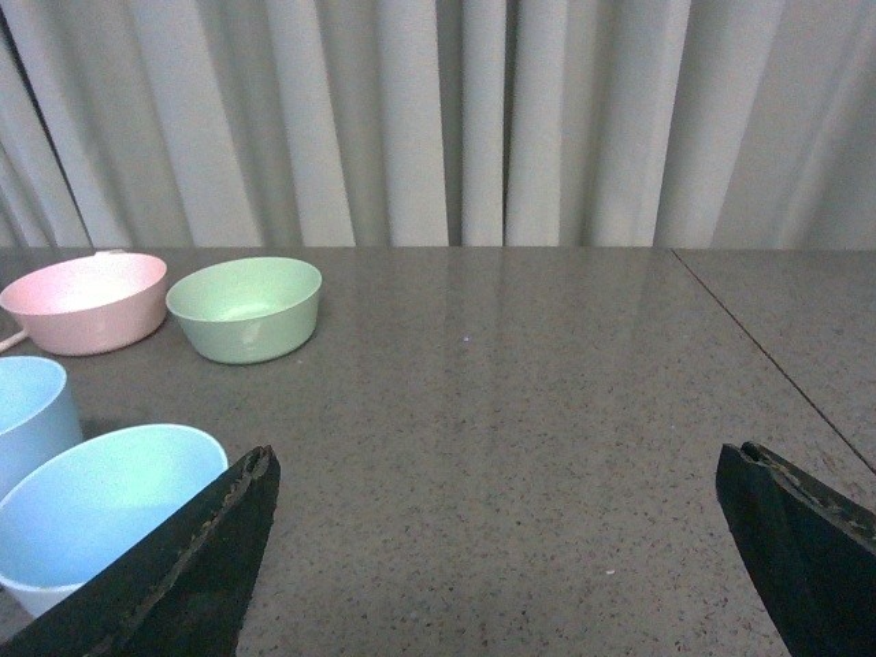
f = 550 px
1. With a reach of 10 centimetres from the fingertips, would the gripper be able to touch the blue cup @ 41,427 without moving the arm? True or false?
False.
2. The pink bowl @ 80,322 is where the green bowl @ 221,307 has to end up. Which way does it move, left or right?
Left.
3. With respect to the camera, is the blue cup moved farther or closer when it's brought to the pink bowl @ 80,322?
Farther.
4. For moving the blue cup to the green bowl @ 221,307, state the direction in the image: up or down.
Up.
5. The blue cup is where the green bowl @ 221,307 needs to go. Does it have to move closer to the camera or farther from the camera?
Closer.
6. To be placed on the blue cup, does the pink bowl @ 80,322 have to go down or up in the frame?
Down.
